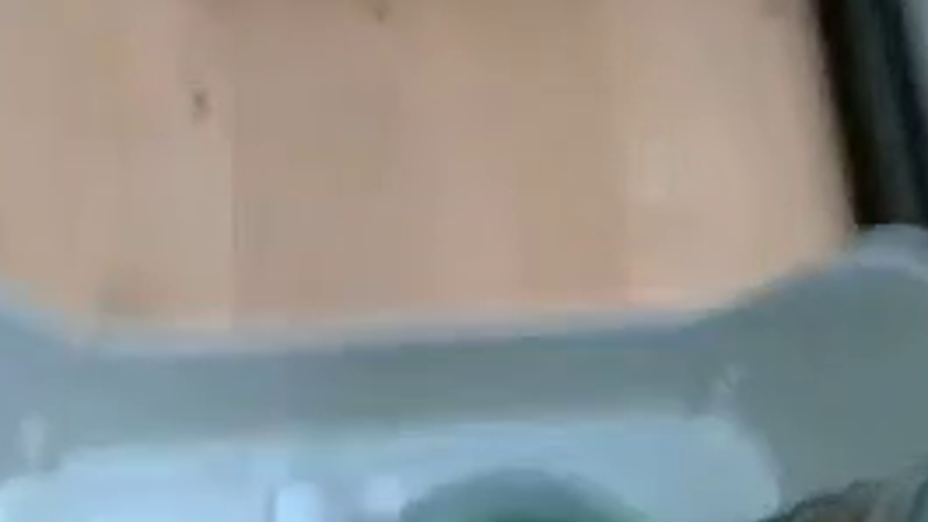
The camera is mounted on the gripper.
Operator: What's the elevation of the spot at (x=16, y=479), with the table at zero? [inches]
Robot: 0 in.
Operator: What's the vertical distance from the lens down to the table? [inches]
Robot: 10 in.
